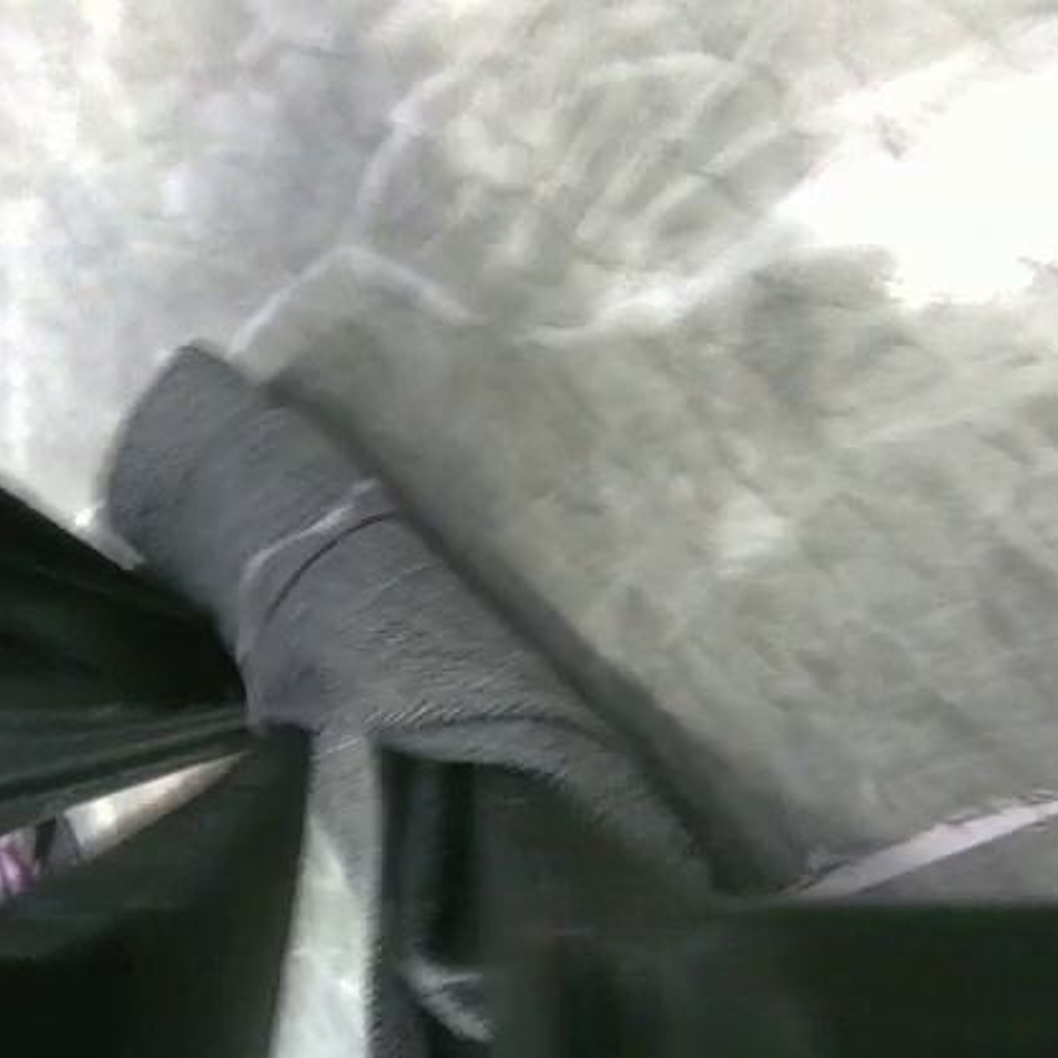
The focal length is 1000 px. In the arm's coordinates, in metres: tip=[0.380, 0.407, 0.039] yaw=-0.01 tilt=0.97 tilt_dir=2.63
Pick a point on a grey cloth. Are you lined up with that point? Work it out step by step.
Grey cloth: pixel (359, 637)
Going straight down, the gripper lands at: (385, 728)
Offset right in the picture ≈ 0.000 m
Offset up in the picture ≈ 0.018 m
Picture right, in the arm's axes = (cos(yaw), sin(yaw)) = (cos(-0.01), sin(-0.01)) = (1.000, -0.010)
Picture up, in the arm's axes = (-sin(yaw), cos(yaw)) = (0.010, 1.000)
Move = offset right × picture right + offset up × picture up = 0.000 × (1.000, -0.010) + 0.018 × (0.010, 1.000) = (0.000, 0.018) m
Target = tip + move = (0.380, 0.407) + (0.000, 0.018) = (0.380, 0.425) m
Length of the move = √(0.000² + 0.018²) = 0.018 m
Lined up (within 0.02 m)? 0.018 < 0.02, so yes
